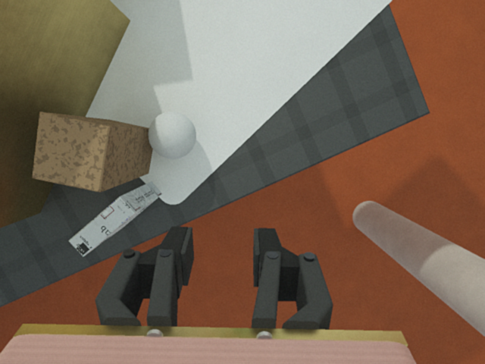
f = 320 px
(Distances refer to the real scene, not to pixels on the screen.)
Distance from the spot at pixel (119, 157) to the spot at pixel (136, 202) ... 39 mm
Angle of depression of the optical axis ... 82°
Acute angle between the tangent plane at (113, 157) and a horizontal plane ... 90°
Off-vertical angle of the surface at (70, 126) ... 90°
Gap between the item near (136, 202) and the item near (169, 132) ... 29 mm
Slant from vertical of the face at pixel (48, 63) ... 0°
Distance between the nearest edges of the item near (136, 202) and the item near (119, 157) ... 8 mm
